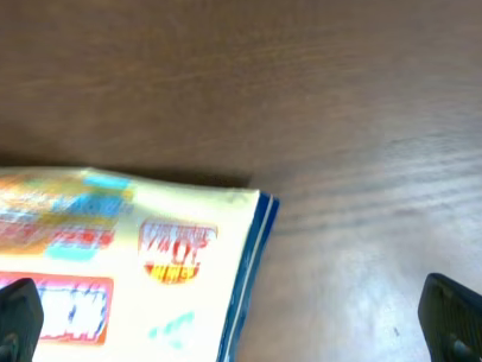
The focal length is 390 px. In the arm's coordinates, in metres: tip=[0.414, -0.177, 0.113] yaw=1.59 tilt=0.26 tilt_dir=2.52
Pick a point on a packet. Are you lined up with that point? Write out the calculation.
Packet: pixel (135, 248)
Where the gripper would land: (197, 168)
Error right in the picture ≈ -0.033 m
Error up in the picture ≈ -0.033 m
Picture right, in the arm's axes = (cos(yaw), sin(yaw)) = (cos(1.59), sin(1.59)) = (-0.019, 1.000)
Picture up, in the arm's axes = (-sin(yaw), cos(yaw)) = (-1.000, -0.019)
Move = error right × picture right + error up × picture up = -0.033 × (-0.019, 1.000) + (-0.033) × (-1.000, -0.019) = (0.034, -0.032) m
Goal = tip + move = (0.414, -0.177) + (0.034, -0.032) = (0.448, -0.209) m
Length of the move = √(0.034² + (-0.032)²) = 0.047 m
Lined up (within 0.02 m)? 0.047 ≥ 0.02, so no
